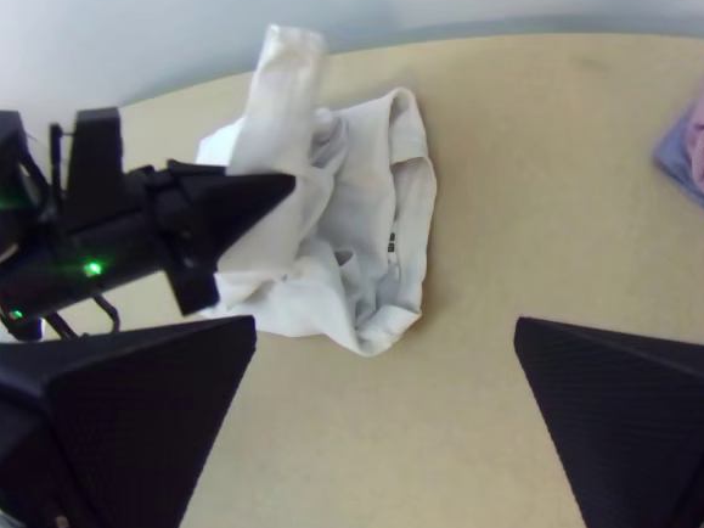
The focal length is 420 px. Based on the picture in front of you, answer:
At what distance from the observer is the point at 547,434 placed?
0.952 feet

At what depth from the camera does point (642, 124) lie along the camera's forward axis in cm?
28.7

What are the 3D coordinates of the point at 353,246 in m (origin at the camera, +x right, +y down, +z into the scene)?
(0.001, -0.016, 0.379)

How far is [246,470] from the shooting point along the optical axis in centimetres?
41.0

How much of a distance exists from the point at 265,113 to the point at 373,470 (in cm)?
30.9

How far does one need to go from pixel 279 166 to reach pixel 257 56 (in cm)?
35.3

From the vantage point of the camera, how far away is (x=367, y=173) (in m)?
0.375

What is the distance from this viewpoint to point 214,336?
0.288 ft

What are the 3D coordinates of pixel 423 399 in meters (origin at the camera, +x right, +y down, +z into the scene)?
(0.059, 0.117, 0.342)

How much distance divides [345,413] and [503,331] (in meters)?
0.161

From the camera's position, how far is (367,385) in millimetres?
366

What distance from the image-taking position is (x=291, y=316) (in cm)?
39.6

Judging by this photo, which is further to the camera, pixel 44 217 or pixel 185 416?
pixel 44 217

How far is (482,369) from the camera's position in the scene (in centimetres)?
32.4

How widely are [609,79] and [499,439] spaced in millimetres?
336

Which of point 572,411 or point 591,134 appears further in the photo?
point 591,134

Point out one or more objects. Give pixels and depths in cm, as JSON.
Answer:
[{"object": "t-shirt", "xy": [365, 212], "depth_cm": 37.6}]

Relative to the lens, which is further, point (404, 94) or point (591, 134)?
point (404, 94)
